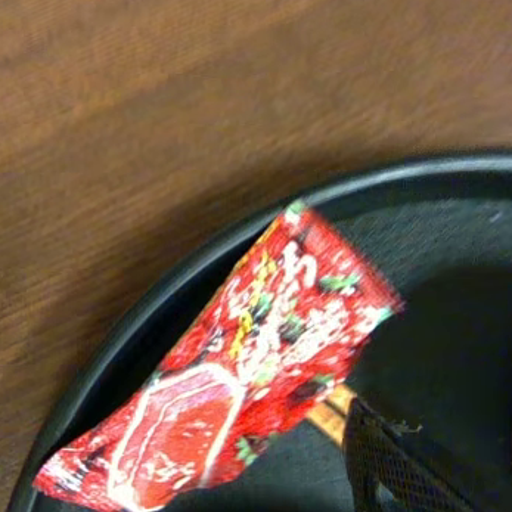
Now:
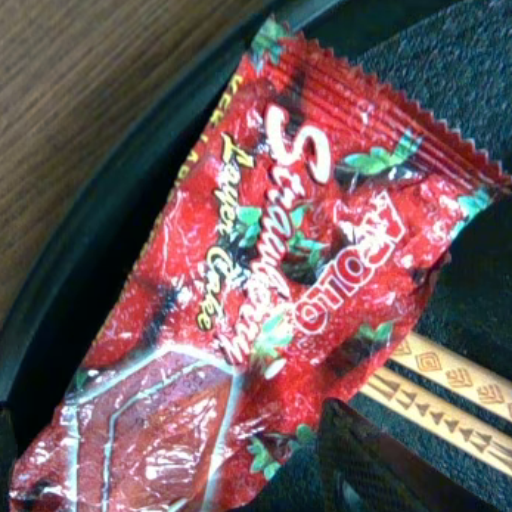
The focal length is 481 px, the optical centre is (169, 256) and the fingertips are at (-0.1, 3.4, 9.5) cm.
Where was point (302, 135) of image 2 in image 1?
[303, 260]
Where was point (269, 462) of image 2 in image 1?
[249, 454]
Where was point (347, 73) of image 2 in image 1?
[330, 234]
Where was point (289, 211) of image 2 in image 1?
[289, 299]
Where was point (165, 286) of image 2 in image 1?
[214, 329]
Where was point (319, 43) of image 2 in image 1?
[321, 215]
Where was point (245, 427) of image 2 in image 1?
[238, 428]
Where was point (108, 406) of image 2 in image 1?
[164, 398]
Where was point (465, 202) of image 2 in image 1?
[379, 312]
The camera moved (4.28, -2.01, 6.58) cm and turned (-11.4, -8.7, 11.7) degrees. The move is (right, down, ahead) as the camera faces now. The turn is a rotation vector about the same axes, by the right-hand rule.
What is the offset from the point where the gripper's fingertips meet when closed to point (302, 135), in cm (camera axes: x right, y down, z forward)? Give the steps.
Same point in image 1: (303, 260)
Lens distortion: small
With the camera's turn undone = (303, 260) rotated by (11.4, 8.7, -11.7) degrees = (378, 123)
Parallax in x = 378 - 302 = 76 px
Pixels from centre = 378 - 169 = 209 px
Depth = (focal length · move right - pixels from centre · move ahead) / parallax = (481 · 4.28 - 209 · 6.58) / 76 = (2058.68 - 1375.22) / 76 = 683.46 / 76 = 9.0 cm
Right of the camera = (x - centre x) · depth / focal length = (302 - 169) · 9.0 / 481 = 2.5 cm
Down from the camera = (y - centre y) · depth / focal length = (135 - 256) · 9.0 / 481 = -2.3 cm
From the fingertips = (right, down, depth) - fingertips = (2.5, -2.3, 9.0) - (-0.1, 3.4, 9.5) = (2.6, -5.7, -0.5) cm
If I closed now, would that point be between the fingertips? no
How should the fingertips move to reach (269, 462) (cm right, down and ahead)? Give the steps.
Same point in image 1: (249, 454)
Lens distortion: small
With the camera's turn undone = (249, 454) rotated by (11.4, 8.7, -11.7) degrees = (349, 329)
Parallax in y = 329 - 462 = -133 px
Pixels from centre = 329 - 256 = 73 px
Depth = (focal length · move down - pixels from centre · move ahead) / parallax = (481 · (-2.01) - 73 · 6.58) / (-133) = (-966.81 - 480.34) / (-133) = -1447.15 / (-133) = 10.9 cm
Right of the camera = (x - centre x) · depth / focal length = (269 - 169) · 10.9 / 481 = 2.3 cm
Down from the camera = (y - centre y) · depth / focal length = (462 - 256) · 10.9 / 481 = 4.7 cm
From the fingertips = (right, down, depth) - fingertips = (2.3, 4.7, 10.9) - (-0.1, 3.4, 9.5) = (2.4, 1.3, 1.4) cm
If I closed now, would that point be between the fingertips? maybe
